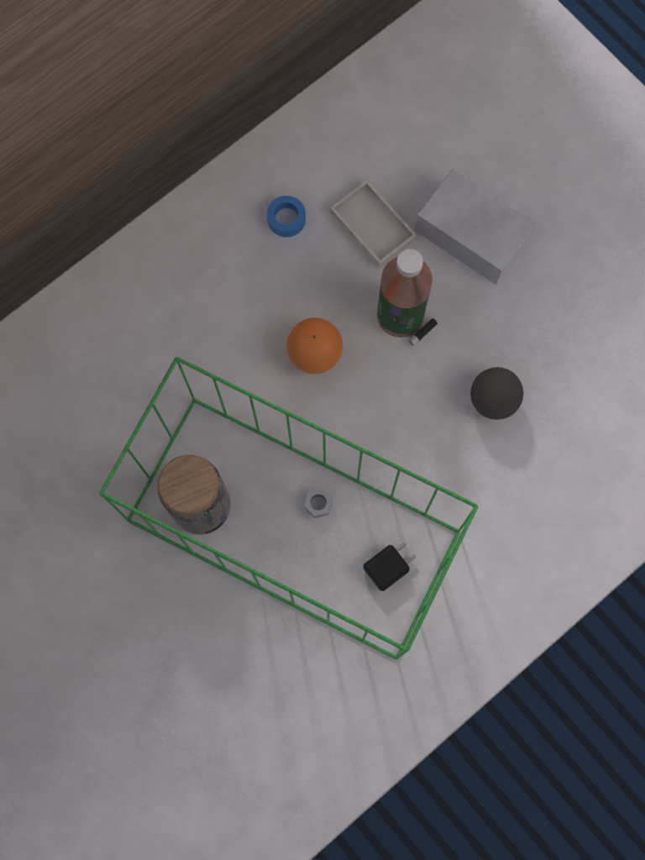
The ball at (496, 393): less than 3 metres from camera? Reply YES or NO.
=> YES.
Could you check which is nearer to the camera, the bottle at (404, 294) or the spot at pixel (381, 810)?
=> the bottle at (404, 294)
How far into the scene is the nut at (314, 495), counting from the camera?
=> 1.47 metres from the camera.
